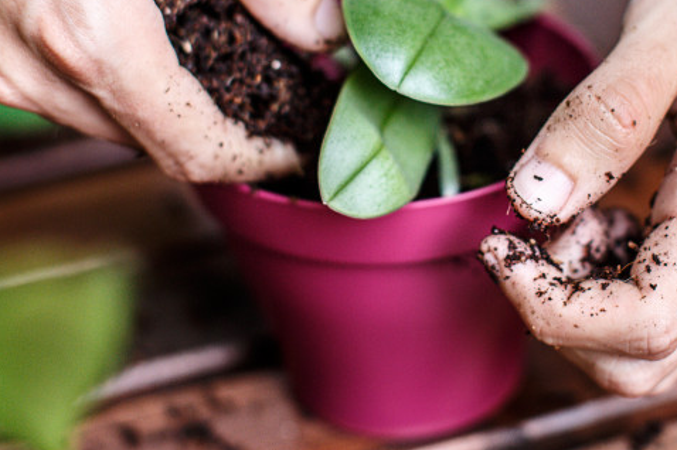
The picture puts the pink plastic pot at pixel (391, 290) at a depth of 40.3 centimetres.
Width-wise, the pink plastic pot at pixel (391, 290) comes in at 13.5 centimetres.
